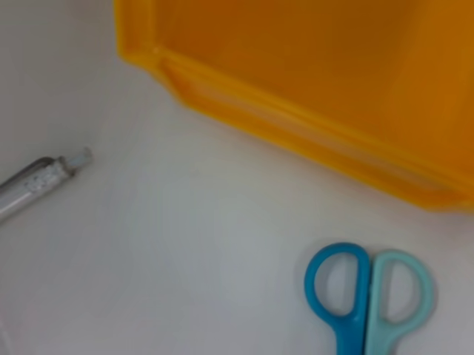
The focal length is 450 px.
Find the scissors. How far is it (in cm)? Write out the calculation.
Pixel: (364, 333)
Endpoints: (306, 298), (433, 298)
Size in pixels = 433 - 306 = 127 px
True size: about 5.3 cm
Distance from the camera = focal length * true size / size in pixels = 450 * 5.3 / 127 = 18.8 cm
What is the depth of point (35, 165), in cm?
20.9
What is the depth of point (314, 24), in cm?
21.3
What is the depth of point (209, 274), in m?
0.20
